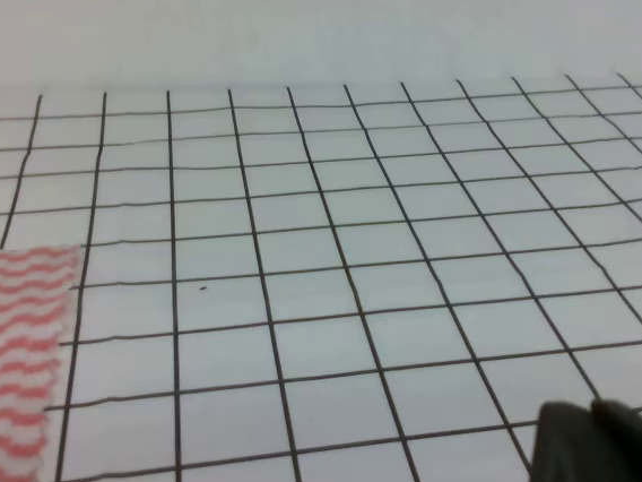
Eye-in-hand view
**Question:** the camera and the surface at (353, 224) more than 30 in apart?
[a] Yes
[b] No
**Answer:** b

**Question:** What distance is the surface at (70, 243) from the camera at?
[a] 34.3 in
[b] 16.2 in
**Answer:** b

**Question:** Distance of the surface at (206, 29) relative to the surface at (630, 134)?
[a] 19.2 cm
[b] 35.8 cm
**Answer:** b

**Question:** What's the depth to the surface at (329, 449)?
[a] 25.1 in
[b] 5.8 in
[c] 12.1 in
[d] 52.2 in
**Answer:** c

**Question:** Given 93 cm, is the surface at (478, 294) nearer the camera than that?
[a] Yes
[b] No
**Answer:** a

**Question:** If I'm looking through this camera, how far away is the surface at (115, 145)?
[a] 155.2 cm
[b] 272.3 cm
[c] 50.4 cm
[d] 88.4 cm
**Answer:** c

